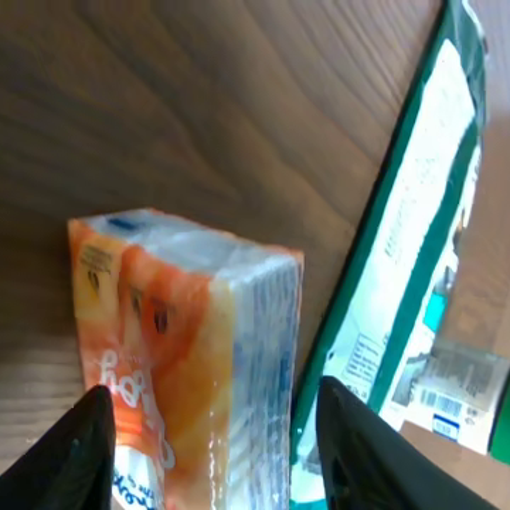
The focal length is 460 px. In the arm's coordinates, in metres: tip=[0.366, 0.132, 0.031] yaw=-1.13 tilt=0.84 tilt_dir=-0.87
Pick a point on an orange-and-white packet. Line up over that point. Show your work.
Orange-and-white packet: pixel (182, 354)
Spot straight below the gripper: (204, 421)
Error right in the picture: about -0.009 m
Error up in the picture: about 0.020 m
Picture right, in the arm's axes = (cos(yaw), sin(yaw)) = (cos(-1.13), sin(-1.13)) = (0.427, -0.904)
Picture up, in the arm's axes = (-sin(yaw), cos(yaw)) = (0.904, 0.427)
Move = error right * picture right + error up * picture up = -0.009 * (0.427, -0.904) + 0.020 * (0.904, 0.427) = (0.014, 0.017) m
Target = tip + move = (0.366, 0.132) + (0.014, 0.017) = (0.380, 0.149) m
Length of the move = sqrt(0.014^2 + 0.017^2) = 0.022 m
Lined up before moving (within 0.02 m)? 0.022 >= 0.02, so no
